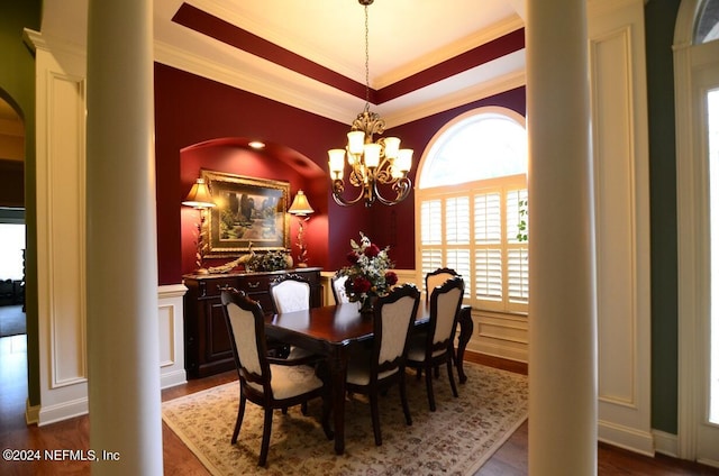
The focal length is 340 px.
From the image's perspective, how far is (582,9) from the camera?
137cm

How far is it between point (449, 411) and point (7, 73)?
440 centimetres

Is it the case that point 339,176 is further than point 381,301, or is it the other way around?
point 339,176

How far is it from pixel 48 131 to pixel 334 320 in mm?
2711

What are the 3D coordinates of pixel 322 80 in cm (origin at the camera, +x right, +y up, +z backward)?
(-44, 189, -412)

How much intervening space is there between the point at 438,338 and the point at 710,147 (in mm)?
2216

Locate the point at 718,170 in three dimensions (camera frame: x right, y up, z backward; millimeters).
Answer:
(2215, 419, -2119)

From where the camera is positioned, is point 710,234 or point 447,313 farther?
point 447,313

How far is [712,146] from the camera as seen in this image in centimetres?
214

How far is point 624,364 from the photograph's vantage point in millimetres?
2279

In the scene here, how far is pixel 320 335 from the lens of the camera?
2354 mm

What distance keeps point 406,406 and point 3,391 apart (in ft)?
12.5

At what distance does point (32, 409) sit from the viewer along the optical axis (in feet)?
8.79

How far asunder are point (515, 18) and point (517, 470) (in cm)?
379

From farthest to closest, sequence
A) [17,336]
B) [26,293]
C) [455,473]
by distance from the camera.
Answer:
[17,336]
[26,293]
[455,473]

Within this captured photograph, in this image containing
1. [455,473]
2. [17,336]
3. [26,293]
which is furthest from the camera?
[17,336]

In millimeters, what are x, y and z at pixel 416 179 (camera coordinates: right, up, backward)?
(816, 848, -4938)

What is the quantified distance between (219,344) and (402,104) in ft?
12.6

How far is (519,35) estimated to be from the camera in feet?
11.1

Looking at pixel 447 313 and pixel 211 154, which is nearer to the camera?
pixel 447 313

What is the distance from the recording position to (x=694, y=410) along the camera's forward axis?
2.12 m

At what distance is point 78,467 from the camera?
2148mm

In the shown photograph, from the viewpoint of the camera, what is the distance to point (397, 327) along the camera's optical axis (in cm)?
248
